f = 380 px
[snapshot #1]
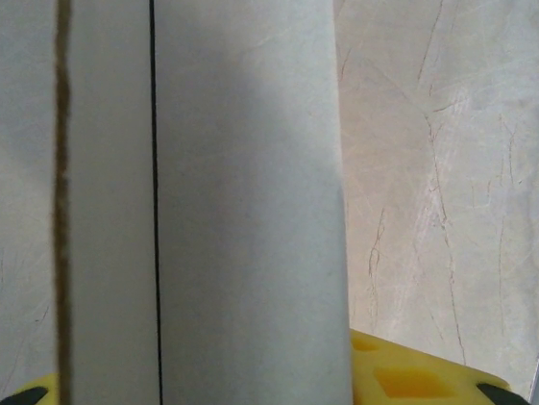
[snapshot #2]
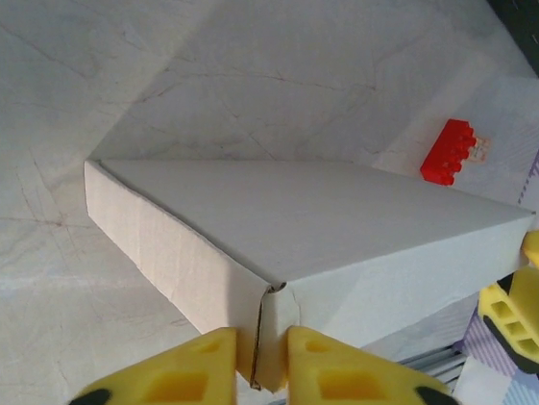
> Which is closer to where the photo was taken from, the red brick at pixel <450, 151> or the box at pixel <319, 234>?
box
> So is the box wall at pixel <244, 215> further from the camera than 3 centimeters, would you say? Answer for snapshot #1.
Yep.
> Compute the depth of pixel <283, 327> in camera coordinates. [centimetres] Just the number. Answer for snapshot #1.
6.2
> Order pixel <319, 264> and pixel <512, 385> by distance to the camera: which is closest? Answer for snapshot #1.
pixel <319, 264>
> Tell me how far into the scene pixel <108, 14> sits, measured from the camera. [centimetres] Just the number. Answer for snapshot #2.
15.9
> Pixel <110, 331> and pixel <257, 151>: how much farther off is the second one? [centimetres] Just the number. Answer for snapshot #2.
3.2
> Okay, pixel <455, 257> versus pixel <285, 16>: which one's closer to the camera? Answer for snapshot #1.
pixel <285, 16>
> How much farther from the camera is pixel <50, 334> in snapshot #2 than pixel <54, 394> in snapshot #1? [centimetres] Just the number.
12.2
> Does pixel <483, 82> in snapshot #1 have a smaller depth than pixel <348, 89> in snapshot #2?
Yep.
